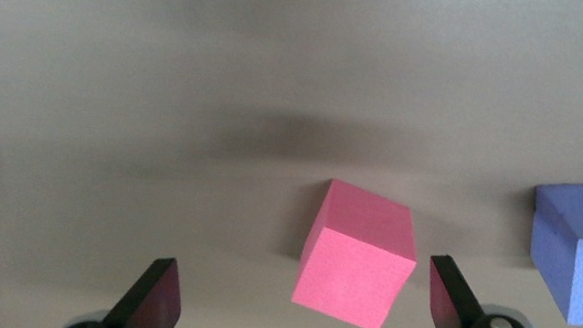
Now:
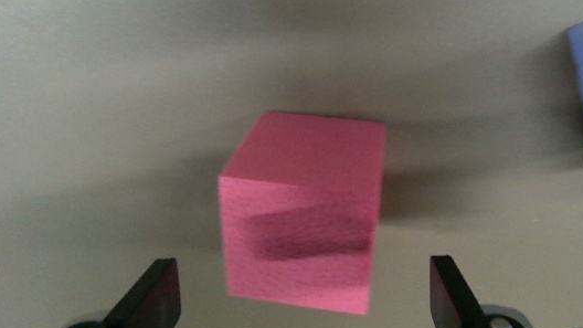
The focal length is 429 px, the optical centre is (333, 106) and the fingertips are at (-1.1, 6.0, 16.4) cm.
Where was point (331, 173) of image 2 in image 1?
[386, 240]
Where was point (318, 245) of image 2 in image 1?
[365, 283]
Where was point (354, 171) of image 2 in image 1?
[398, 242]
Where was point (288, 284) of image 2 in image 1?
[335, 302]
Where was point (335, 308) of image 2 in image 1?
[359, 324]
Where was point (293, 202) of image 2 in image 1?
[360, 253]
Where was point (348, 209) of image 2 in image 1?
[394, 266]
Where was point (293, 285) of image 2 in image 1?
[338, 304]
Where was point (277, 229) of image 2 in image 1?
[343, 267]
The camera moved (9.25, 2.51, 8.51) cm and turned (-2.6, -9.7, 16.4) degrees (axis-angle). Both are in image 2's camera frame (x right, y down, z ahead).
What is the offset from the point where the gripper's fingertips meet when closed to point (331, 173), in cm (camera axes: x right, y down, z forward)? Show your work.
In image 1: (386, 240)
Lens distortion: small
With the camera's turn undone = (386, 240) rotated by (2.6, 9.7, -16.4) degrees = (495, 193)
Parallax in x = 495 - 331 = 164 px
Pixels from centre = 495 - 333 = 162 px
Depth = (focal length · move right - pixels from centre · move ahead) / parallax = (429 · 9.25 - 162 · 8.51) / 164 = (3968.25 - 1378.62) / 164 = 2589.63 / 164 = 15.8 cm
Right of the camera = (x - centre x) · depth / focal length = (331 - 333) · 15.8 / 429 = -0.1 cm
Down from the camera = (y - centre y) · depth / focal length = (173 - 106) · 15.8 / 429 = 2.5 cm
From the fingertips = (right, down, depth) - fingertips = (-0.1, 2.5, 15.8) - (-1.1, 6.0, 16.4) = (1.0, -3.5, -0.6) cm
Would the fingertips close on that exact spot? no
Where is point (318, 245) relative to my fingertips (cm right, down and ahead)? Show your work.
In image 1: (365, 283)
Lens distortion: small
With the camera's turn undone = (365, 283) rotated by (2.6, 9.7, -16.4) degrees = (485, 240)
Parallax in x = 485 - 318 = 167 px
Pixels from centre = 485 - 333 = 152 px
Depth = (focal length · move right - pixels from centre · move ahead) / parallax = (429 · 9.25 - 152 · 8.51) / 167 = (3968.25 - 1293.52) / 167 = 2674.73 / 167 = 16.0 cm
Right of the camera = (x - centre x) · depth / focal length = (318 - 333) · 16.0 / 429 = -0.6 cm
Down from the camera = (y - centre y) · depth / focal length = (245 - 106) · 16.0 / 429 = 5.2 cm
From the fingertips = (right, down, depth) - fingertips = (-0.6, 5.2, 16.0) - (-1.1, 6.0, 16.4) = (0.5, -0.8, -0.4) cm
Would the fingertips close on that exact spot? yes
